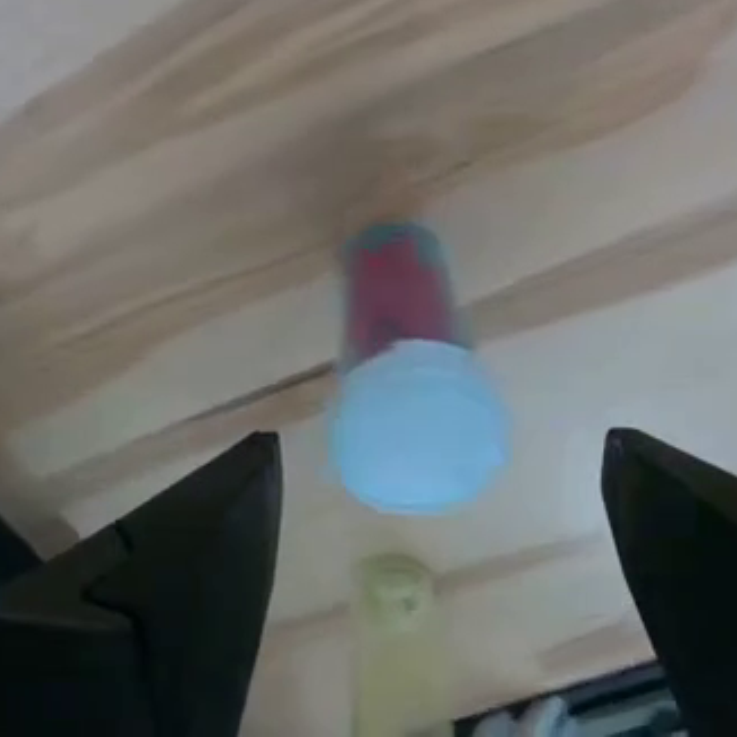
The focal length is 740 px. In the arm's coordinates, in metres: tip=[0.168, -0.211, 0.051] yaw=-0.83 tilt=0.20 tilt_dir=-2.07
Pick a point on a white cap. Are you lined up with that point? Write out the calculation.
White cap: pixel (419, 430)
Going straight down, the gripper lands at: (442, 460)
Offset right in the picture ≈ -0.004 m
Offset up in the picture ≈ 0.005 m
Picture right, in the arm's axes = (cos(yaw), sin(yaw)) = (cos(-0.83), sin(-0.83)) = (0.675, -0.738)
Picture up, in the arm's axes = (-sin(yaw), cos(yaw)) = (0.738, 0.675)
Move = offset right * picture right + offset up * picture up = -0.004 * (0.675, -0.738) + 0.005 * (0.738, 0.675) = (0.001, 0.006) m
Goal = tip + move = (0.168, -0.211) + (0.001, 0.006) = (0.169, -0.205) m
Length of the move = sqrt(0.001^2 + 0.006^2) = 0.006 m
Lined up (within 0.02 m)? 0.006 < 0.02, so yes
